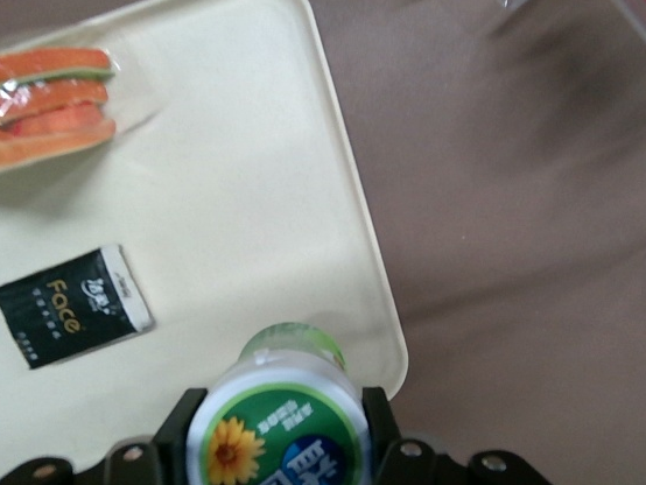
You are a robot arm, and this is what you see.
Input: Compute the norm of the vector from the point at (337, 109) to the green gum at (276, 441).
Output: 19.1cm
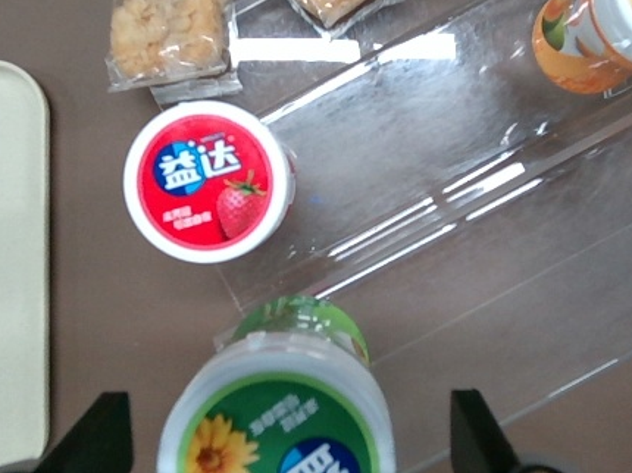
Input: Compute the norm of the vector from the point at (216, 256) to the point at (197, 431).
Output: 7.1cm
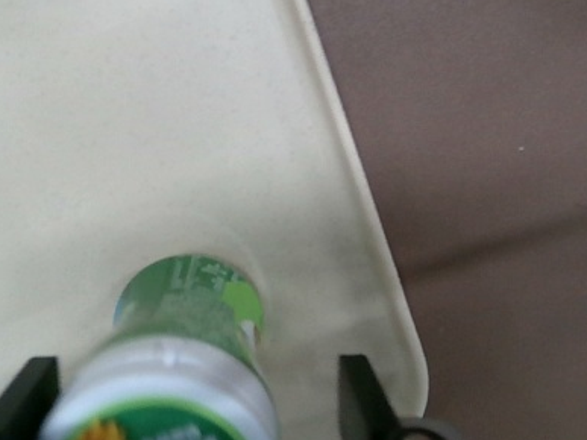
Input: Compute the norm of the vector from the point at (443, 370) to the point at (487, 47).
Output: 11.1cm
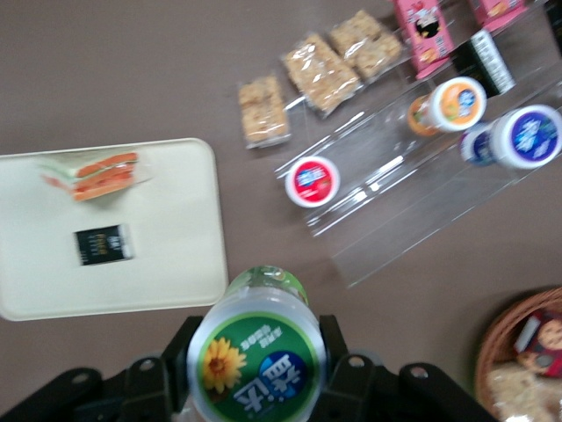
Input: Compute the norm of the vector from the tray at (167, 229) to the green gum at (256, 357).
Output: 45.0cm
